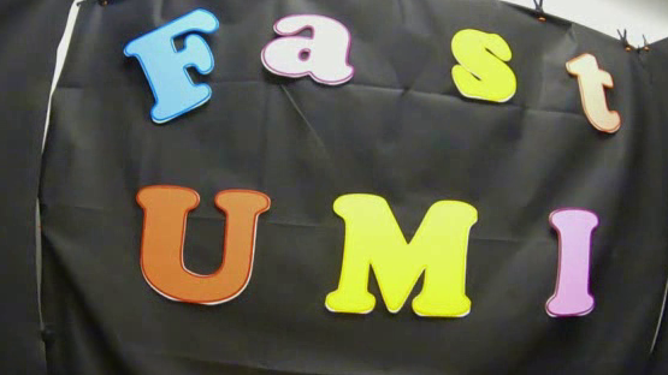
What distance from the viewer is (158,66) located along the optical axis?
0.915m

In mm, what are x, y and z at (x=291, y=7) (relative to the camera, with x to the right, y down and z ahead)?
(-82, -573, 965)

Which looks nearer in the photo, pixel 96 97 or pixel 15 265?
pixel 15 265

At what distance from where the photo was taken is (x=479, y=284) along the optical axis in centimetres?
82.5

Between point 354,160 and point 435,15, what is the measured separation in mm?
573

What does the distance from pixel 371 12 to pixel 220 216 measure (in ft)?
2.461

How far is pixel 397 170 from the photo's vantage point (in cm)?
87.6

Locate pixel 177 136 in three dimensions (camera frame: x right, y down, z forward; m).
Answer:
(-0.377, -0.152, 0.885)

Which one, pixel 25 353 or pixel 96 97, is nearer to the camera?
pixel 25 353

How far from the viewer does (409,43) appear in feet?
3.144

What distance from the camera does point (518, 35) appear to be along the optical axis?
0.971 meters

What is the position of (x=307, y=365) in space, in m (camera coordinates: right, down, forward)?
(-0.040, 0.428, 0.736)

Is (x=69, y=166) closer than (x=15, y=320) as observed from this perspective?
No

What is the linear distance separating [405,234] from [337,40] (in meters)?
0.574

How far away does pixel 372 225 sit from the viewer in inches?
33.22

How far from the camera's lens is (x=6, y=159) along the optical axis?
0.672 metres

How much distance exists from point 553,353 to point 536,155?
54.4 cm

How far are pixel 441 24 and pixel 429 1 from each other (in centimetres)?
10.0

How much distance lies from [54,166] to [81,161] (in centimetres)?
8.2

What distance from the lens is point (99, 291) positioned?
0.746 metres

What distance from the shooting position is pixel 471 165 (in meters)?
0.887
